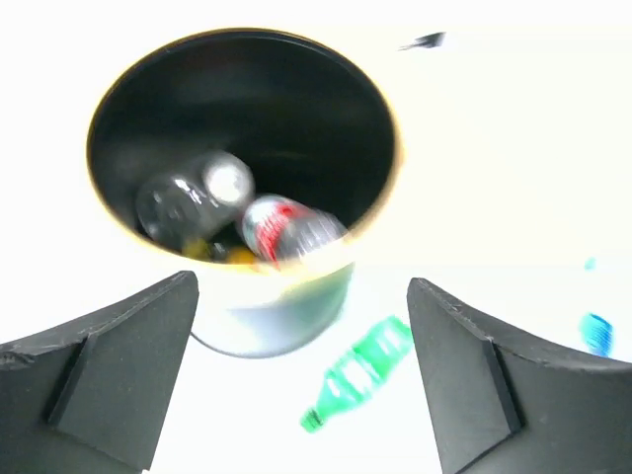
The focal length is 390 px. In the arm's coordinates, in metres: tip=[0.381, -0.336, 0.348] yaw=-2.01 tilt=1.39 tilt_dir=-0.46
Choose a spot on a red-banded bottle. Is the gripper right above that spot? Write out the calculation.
Red-banded bottle: pixel (291, 227)
Where the gripper would land: (276, 394)
Offset right in the image: about 0.001 m
Offset up in the image: about 0.114 m
Image right, in the arm's axes = (cos(yaw), sin(yaw)) = (cos(-2.01), sin(-2.01)) = (-0.425, -0.905)
Image up, in the arm's axes = (-sin(yaw), cos(yaw)) = (0.905, -0.425)
Move = offset right * image right + offset up * image up = 0.001 * (-0.425, -0.905) + 0.114 * (0.905, -0.425) = (0.103, -0.049) m
Target = tip + move = (0.381, -0.336) + (0.103, -0.049) = (0.484, -0.385) m
Length of the move = sqrt(0.103^2 + (-0.049)^2) = 0.114 m
Lined up (within 0.02 m)? 0.114 >= 0.02, so no
